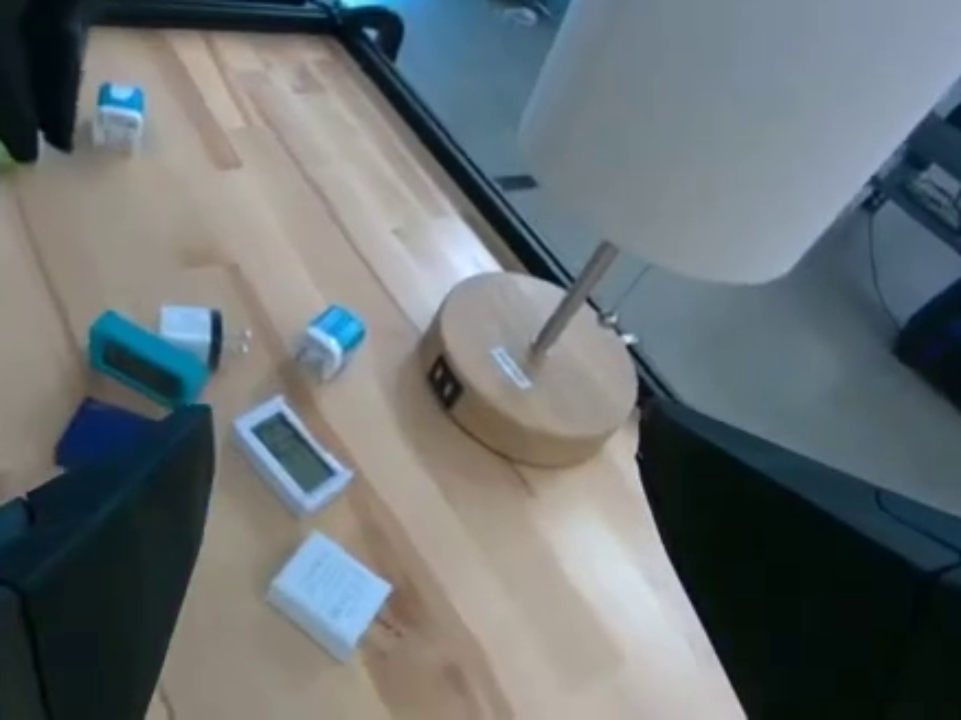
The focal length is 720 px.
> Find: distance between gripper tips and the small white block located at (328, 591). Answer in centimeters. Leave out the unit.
24.1
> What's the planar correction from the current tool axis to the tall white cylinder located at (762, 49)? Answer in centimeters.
right 12.7 and up 5.7
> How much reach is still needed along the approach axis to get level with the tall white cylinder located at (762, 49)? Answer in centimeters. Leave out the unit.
17.6
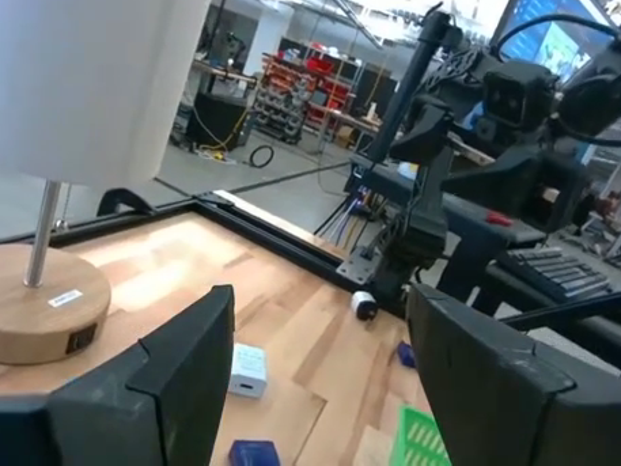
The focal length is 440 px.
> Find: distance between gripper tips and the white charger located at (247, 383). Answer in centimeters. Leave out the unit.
33.0
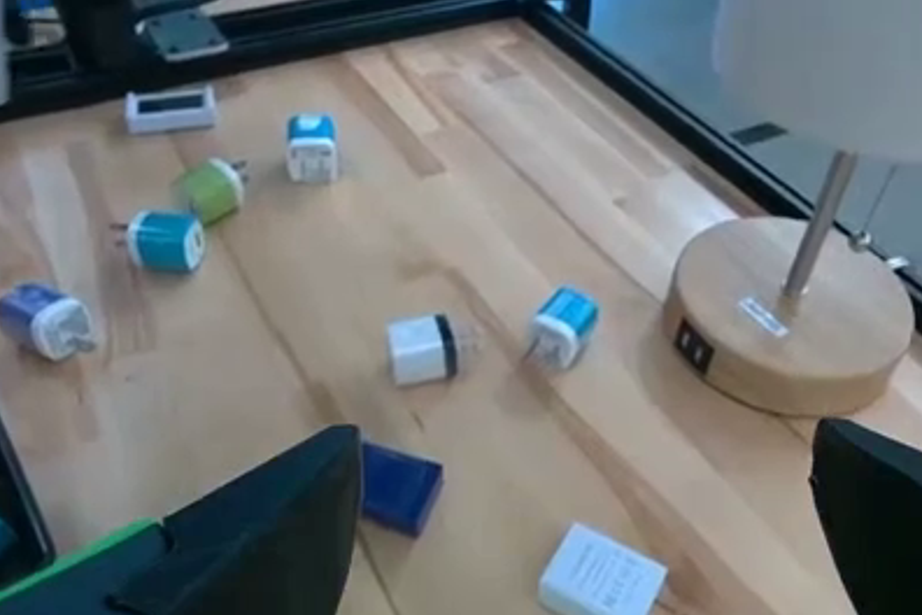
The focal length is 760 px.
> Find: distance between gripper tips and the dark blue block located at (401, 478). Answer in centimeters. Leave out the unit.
26.4
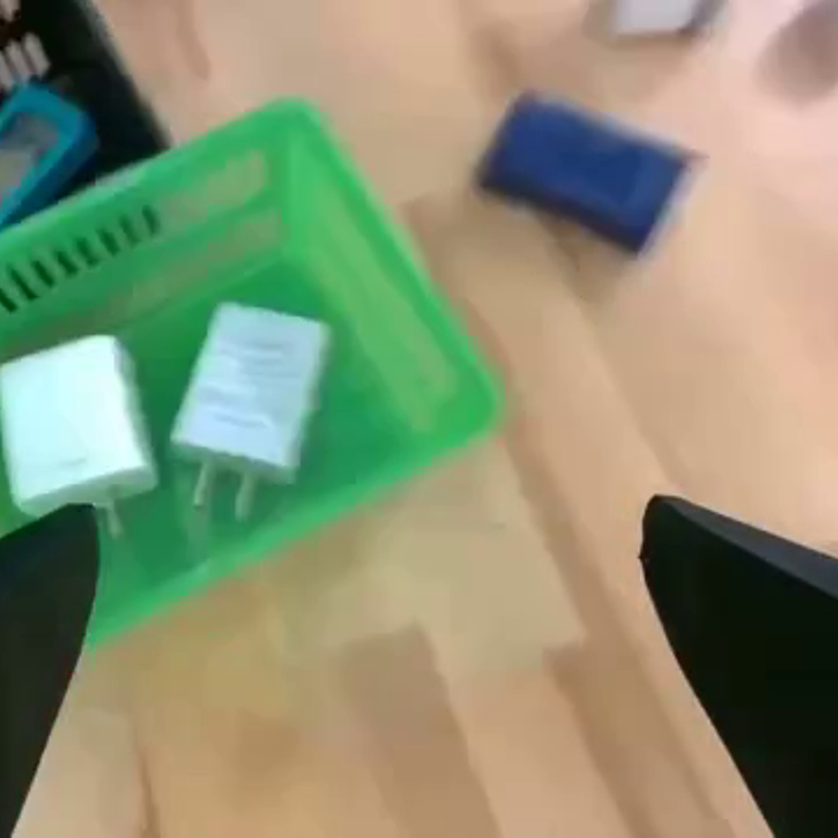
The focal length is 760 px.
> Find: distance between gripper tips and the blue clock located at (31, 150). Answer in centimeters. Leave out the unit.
22.3
